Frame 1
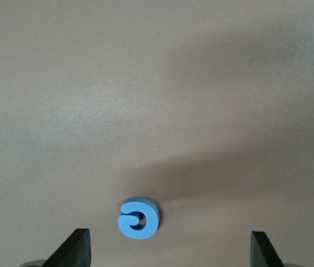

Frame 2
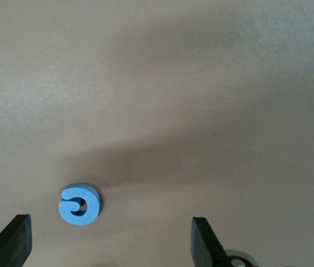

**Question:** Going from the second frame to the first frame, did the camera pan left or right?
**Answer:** Left.

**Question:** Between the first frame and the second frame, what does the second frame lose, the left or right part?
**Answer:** Left.

